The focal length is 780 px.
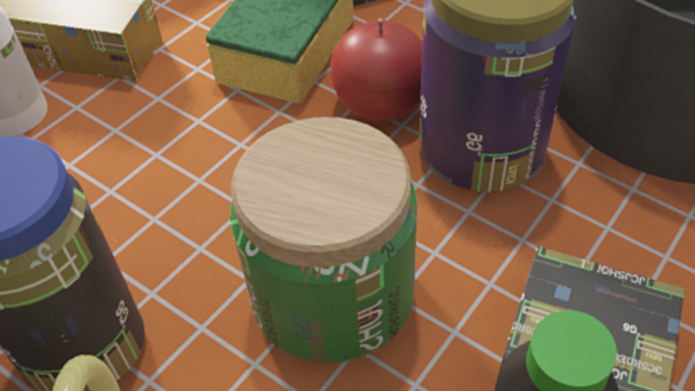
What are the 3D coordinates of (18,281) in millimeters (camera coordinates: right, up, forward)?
(-126, -33, 313)

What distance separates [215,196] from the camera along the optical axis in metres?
0.471

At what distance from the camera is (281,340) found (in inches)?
15.23

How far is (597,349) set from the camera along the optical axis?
26.7 cm

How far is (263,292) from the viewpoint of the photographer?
0.360 meters

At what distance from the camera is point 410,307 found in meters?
0.404

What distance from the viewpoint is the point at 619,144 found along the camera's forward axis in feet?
1.524

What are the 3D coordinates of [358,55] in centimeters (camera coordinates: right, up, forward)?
(0.7, 8.4, 46.7)

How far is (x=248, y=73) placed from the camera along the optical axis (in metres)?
0.514

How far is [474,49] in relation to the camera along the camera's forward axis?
381 millimetres

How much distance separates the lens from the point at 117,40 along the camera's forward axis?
1.684 ft
